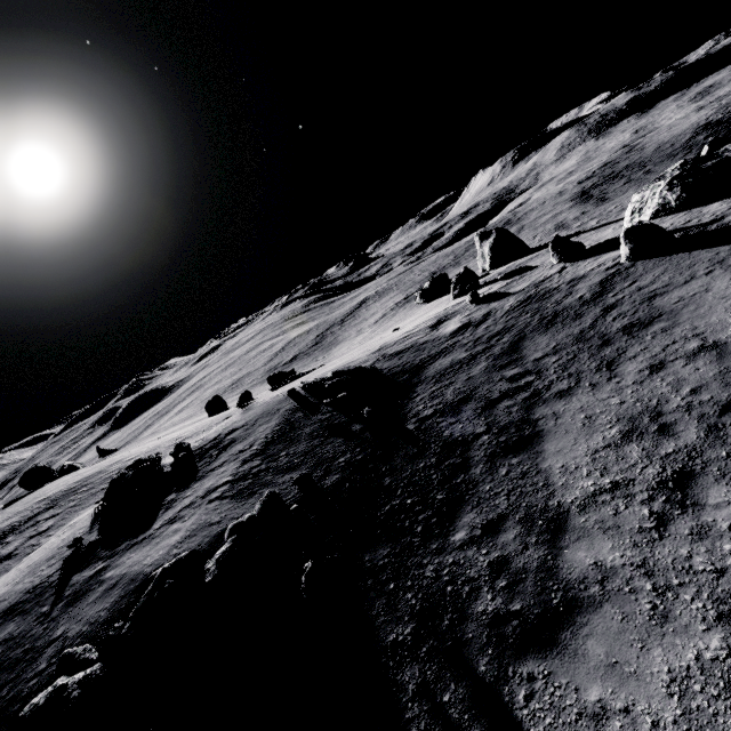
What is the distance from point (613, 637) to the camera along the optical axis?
4992 mm

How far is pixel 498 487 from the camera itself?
8070 millimetres

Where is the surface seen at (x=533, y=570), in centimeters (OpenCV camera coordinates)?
(288, 350, 624)

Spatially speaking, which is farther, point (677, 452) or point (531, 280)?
point (531, 280)

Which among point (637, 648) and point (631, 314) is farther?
point (631, 314)

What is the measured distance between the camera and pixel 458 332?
1723 cm

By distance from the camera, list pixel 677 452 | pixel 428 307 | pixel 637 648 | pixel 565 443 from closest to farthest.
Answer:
pixel 637 648, pixel 677 452, pixel 565 443, pixel 428 307

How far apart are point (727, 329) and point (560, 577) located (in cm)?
760

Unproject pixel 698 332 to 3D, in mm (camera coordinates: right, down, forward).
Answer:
(8405, -822, 9227)

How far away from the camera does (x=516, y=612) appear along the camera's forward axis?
5.80m

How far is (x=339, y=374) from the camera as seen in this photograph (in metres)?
17.5

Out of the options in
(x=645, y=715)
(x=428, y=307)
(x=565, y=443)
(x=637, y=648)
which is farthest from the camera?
(x=428, y=307)

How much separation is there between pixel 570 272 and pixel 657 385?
1056 cm

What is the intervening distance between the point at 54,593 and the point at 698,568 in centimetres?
1678

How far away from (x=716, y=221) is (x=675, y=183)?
571 cm

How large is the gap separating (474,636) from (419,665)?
974mm

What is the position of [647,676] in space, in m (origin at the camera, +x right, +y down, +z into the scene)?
(3.48, 3.85, 4.52)

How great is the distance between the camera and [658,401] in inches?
315

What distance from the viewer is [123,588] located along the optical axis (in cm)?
981

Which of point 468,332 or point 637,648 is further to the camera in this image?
point 468,332

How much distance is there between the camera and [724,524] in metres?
5.47

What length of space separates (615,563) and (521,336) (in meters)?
9.25

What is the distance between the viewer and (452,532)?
24.7ft
